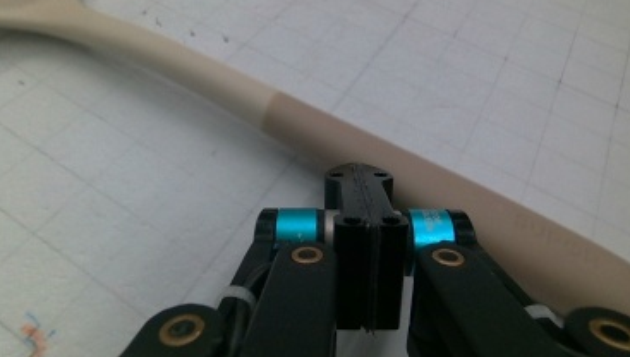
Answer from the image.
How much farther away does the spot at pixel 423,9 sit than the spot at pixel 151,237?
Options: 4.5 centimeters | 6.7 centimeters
6.7 centimeters
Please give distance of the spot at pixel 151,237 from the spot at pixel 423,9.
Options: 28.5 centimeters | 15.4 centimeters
15.4 centimeters
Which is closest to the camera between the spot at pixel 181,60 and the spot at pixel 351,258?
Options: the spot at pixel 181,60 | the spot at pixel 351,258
the spot at pixel 351,258
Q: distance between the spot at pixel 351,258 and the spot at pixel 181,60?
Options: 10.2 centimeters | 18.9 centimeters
10.2 centimeters
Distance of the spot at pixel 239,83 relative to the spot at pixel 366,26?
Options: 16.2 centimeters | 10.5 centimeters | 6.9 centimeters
6.9 centimeters
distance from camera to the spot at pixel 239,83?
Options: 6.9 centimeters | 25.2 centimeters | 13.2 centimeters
13.2 centimeters
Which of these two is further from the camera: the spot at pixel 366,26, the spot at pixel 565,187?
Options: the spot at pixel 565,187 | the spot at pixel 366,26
the spot at pixel 366,26
